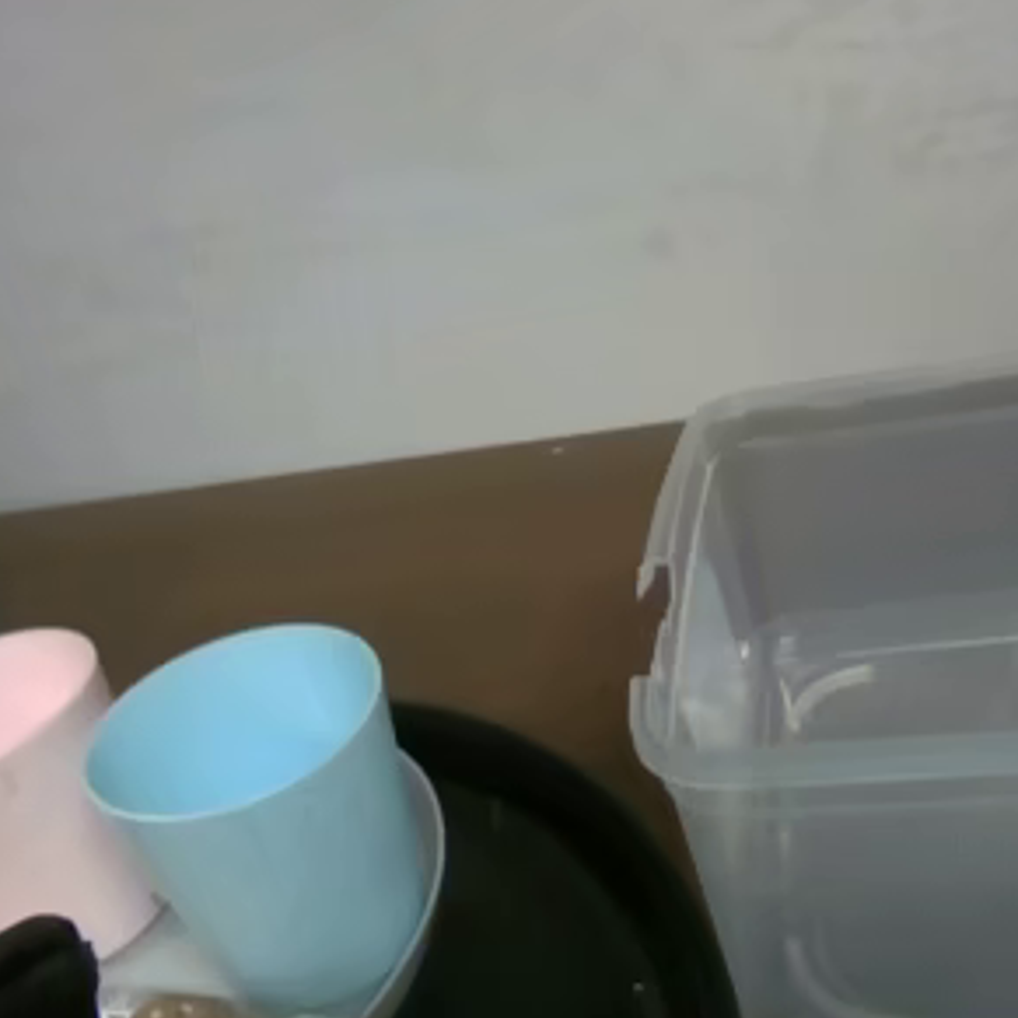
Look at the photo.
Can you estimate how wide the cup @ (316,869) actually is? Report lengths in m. 0.061 m
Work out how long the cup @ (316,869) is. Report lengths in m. 0.101 m
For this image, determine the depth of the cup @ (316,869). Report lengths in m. 0.266 m
